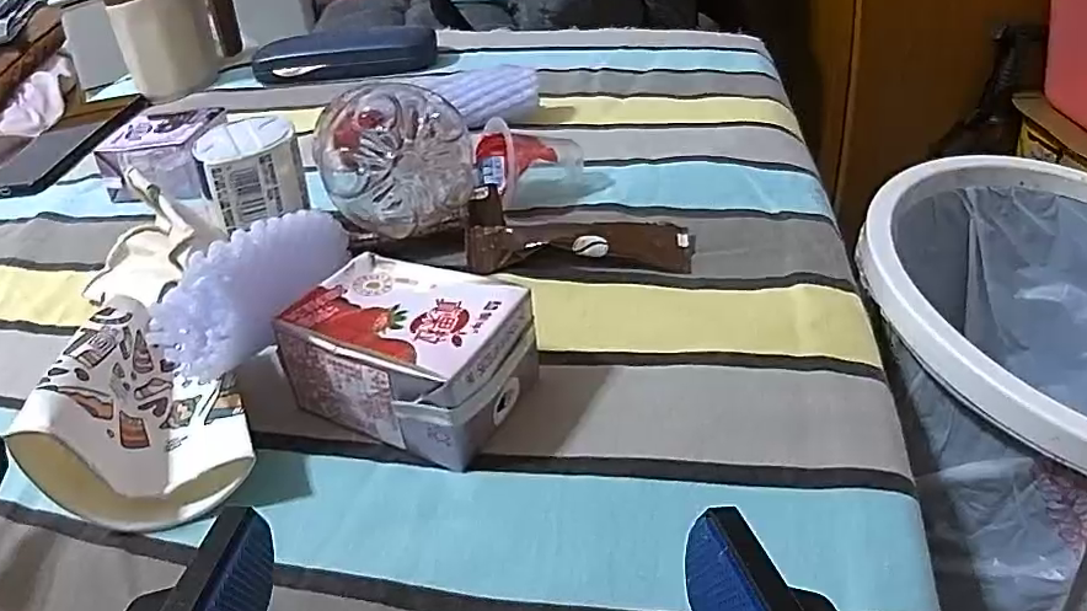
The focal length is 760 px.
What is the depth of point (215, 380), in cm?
23.9
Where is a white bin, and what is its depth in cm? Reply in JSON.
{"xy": [1082, 354], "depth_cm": 33.4}
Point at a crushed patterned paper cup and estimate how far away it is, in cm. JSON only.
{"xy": [127, 422], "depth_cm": 21.8}
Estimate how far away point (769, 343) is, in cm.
25.1
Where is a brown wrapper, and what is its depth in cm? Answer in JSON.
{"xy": [578, 250], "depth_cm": 29.7}
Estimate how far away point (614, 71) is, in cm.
49.2
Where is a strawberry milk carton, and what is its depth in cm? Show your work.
Location: (410, 342)
Edges: (274, 327), (524, 387)
Size in pixels = √((524 − 274)² + (387 − 327)²) = 257 px
True size ≈ 8.0 cm
Distance = focal length × true size / size in pixels = 760 × 8.0 / 257 = 23.7 cm
